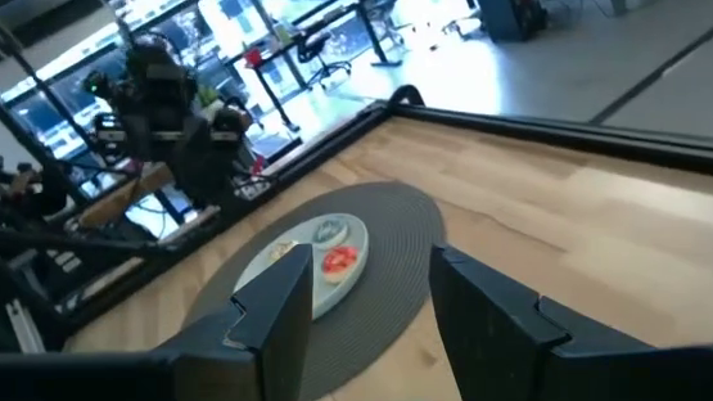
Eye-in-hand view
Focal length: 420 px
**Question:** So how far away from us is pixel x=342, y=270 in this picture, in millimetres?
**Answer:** 458 mm or so.

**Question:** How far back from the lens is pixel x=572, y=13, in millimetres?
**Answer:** 3203 mm, roughly.

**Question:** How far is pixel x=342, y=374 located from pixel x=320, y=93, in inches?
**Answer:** About 165 in.

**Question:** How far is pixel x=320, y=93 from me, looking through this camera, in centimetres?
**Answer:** It's 433 cm away.

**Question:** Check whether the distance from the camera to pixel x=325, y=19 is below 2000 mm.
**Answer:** Nope.

